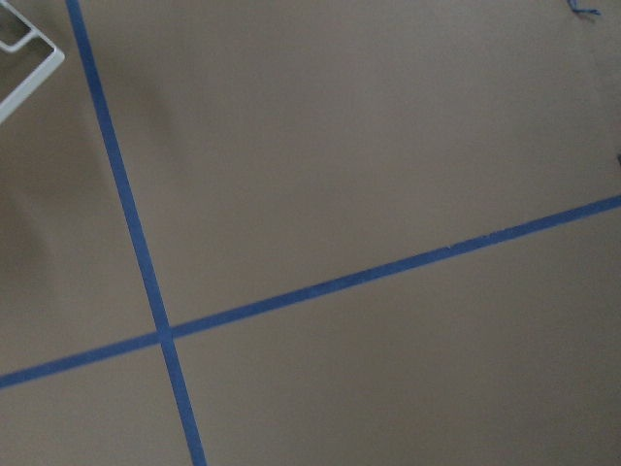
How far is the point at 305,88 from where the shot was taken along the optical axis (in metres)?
0.374

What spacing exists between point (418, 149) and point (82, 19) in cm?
30.0

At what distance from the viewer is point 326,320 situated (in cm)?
36.3

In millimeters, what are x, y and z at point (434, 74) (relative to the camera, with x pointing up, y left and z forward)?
(135, -103, 377)

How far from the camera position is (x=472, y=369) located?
363 mm

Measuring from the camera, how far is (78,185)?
366mm

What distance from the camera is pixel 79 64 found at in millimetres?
371

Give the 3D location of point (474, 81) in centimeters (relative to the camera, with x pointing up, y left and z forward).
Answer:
(12.9, -13.7, 37.7)

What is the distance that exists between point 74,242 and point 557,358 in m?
0.401

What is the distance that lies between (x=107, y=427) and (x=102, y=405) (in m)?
0.018

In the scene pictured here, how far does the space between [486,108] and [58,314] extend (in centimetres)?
38.7

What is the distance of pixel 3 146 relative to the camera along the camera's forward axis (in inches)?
14.38

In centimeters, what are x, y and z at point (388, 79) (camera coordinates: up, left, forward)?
(13.0, -6.5, 37.6)

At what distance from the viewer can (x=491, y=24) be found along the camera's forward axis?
39.1 cm

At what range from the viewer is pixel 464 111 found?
37.5 centimetres

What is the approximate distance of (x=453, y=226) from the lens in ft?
1.212

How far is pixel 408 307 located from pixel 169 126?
0.802 ft

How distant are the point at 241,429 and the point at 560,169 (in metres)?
0.334
